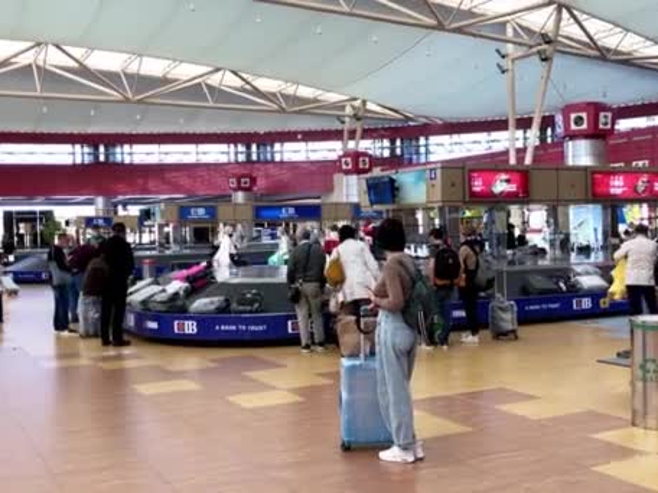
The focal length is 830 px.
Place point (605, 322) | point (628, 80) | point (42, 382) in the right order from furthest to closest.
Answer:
point (628, 80)
point (605, 322)
point (42, 382)

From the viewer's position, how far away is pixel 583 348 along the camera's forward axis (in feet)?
34.9

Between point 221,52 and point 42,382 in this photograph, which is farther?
point 221,52

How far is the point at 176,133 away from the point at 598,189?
112 ft

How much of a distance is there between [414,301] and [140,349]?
716 centimetres

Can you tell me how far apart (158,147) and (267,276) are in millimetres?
34843

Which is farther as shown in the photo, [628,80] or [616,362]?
[628,80]

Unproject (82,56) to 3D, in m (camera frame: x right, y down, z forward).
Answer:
(-10.02, -7.74, 34.20)

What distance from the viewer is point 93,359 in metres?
10.9

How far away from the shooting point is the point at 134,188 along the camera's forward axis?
44.8 meters

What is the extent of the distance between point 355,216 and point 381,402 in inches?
1031

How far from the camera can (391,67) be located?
105 feet

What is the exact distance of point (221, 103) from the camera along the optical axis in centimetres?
4108

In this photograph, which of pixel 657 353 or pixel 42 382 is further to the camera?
pixel 42 382

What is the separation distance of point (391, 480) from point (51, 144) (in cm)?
4252

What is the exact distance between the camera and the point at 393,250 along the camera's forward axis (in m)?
5.68

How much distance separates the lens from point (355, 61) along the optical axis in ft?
102

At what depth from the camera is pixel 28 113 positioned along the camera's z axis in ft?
134

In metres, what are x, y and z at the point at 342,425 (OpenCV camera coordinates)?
(0.10, 1.31, 6.02)

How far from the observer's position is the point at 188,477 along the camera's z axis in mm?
5487

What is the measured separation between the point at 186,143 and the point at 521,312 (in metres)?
35.6

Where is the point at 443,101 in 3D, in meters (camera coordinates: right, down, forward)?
(5.30, -6.70, 37.92)

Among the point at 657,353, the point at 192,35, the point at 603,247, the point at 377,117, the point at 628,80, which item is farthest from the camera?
the point at 377,117
